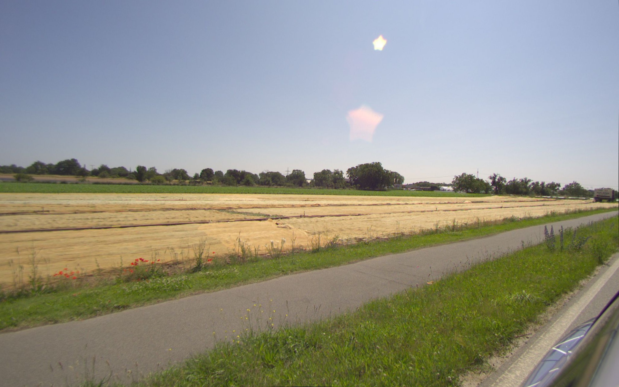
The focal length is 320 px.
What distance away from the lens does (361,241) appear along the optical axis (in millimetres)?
11151

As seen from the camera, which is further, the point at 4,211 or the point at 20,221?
the point at 4,211

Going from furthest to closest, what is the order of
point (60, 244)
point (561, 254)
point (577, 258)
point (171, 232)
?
1. point (171, 232)
2. point (60, 244)
3. point (561, 254)
4. point (577, 258)

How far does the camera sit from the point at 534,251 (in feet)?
27.3

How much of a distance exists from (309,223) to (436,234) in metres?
6.48

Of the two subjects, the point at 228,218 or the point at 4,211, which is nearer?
the point at 228,218

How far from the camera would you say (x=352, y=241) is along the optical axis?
10944 mm

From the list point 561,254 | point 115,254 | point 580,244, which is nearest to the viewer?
point 561,254

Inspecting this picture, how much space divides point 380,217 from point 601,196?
86.1m

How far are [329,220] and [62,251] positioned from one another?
556 inches

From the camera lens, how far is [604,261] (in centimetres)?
689

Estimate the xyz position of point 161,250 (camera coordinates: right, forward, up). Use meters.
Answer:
(-4.51, 10.04, -1.82)

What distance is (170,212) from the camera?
23058 millimetres

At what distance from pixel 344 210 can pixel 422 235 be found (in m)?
15.7

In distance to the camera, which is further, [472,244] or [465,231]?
[465,231]

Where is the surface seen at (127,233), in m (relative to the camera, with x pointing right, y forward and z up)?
(-7.38, 13.28, -1.75)

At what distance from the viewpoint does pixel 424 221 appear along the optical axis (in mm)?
20646

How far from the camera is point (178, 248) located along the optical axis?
1005 cm

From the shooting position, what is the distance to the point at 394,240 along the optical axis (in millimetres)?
11892

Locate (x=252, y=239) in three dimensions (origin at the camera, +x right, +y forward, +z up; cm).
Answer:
(-205, 1237, -184)

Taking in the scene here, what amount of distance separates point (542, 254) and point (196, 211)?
2162cm

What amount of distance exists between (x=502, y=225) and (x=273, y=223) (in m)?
12.3

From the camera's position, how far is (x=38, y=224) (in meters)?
15.1
